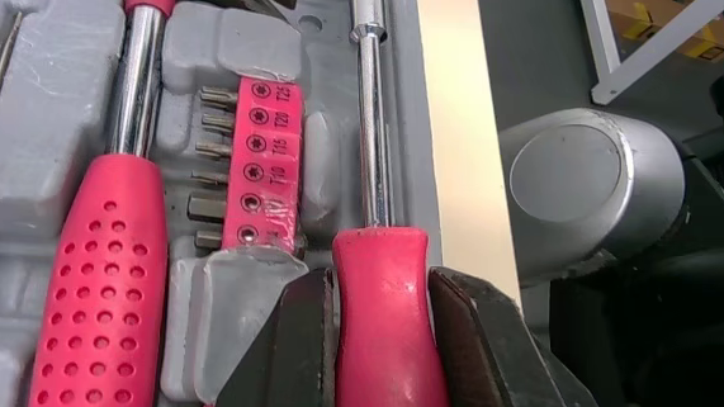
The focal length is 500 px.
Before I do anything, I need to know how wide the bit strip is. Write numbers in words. Sixteen millimetres
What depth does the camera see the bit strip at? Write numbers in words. One hundred thirteen millimetres
